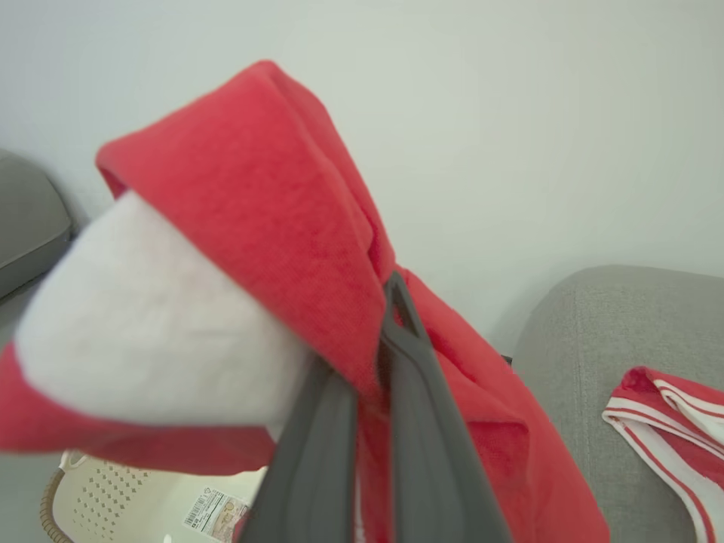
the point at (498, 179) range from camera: 0.494 m
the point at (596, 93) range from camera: 0.392 m
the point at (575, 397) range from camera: 0.313 m
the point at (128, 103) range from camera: 0.694 m
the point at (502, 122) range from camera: 0.450 m
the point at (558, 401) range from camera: 0.325 m
